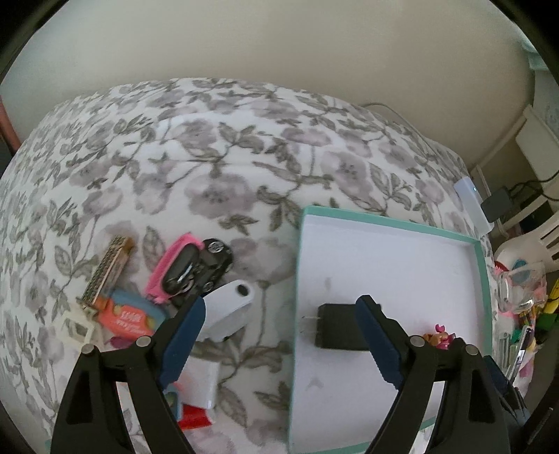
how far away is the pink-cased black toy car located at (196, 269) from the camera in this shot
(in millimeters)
Approx. 160 mm.

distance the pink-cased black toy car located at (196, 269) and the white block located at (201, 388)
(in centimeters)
Approx. 9.5 cm.

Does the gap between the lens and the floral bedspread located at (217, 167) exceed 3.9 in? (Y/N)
Y.

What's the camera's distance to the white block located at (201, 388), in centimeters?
Approx. 12.6 cm.

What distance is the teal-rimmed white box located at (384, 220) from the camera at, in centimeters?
Approx. 20.6 cm.

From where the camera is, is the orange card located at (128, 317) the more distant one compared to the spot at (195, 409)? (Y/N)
Y.

